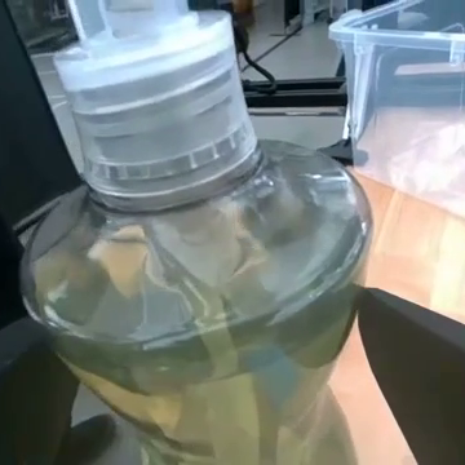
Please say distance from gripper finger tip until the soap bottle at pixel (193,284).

30 mm

